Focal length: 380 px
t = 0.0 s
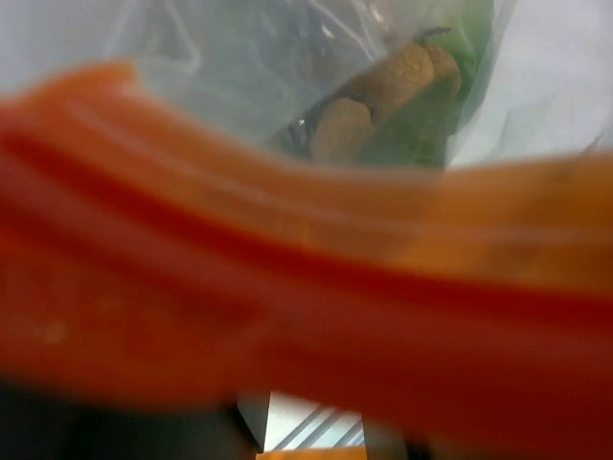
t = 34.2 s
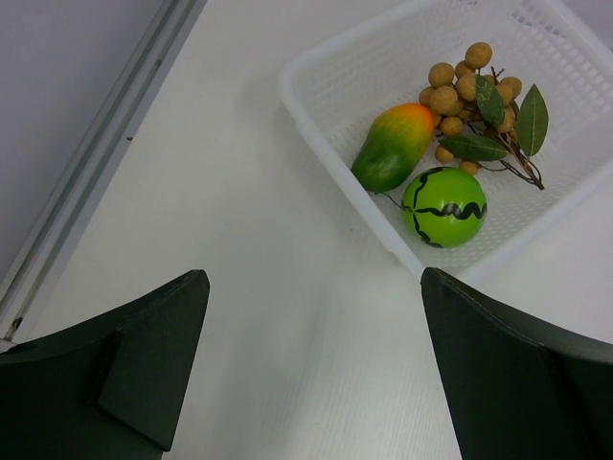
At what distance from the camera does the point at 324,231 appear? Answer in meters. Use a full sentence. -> The distance from the camera to the point at 324,231 is 0.419 m.
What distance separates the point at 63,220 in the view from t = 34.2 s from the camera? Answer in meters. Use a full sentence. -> The distance between the camera and the point at 63,220 in the view from t = 34.2 s comes out to 0.398 m.
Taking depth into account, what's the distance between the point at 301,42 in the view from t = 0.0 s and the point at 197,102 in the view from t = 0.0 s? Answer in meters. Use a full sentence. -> The distance of the point at 301,42 in the view from t = 0.0 s from the point at 197,102 in the view from t = 0.0 s is about 0.062 m.
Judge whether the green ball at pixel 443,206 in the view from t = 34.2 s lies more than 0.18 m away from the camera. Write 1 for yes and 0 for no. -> 1
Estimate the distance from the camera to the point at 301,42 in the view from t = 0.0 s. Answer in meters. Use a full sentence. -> The point at 301,42 in the view from t = 0.0 s is at a depth of 0.189 m.
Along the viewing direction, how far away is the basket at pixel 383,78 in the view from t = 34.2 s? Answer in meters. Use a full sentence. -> The image puts the basket at pixel 383,78 in the view from t = 34.2 s at a depth of 0.447 m.
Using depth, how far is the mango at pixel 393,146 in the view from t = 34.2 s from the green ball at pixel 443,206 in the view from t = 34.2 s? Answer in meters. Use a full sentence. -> As the crow flies, the mango at pixel 393,146 in the view from t = 34.2 s to the green ball at pixel 443,206 in the view from t = 34.2 s is 0.085 m.
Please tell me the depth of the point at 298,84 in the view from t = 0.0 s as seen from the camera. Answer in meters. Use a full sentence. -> The camera is separated from the point at 298,84 in the view from t = 0.0 s by 0.195 m.
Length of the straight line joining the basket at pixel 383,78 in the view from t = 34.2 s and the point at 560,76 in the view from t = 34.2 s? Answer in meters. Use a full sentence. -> From the basket at pixel 383,78 in the view from t = 34.2 s to the point at 560,76 in the view from t = 34.2 s it is 0.212 m.
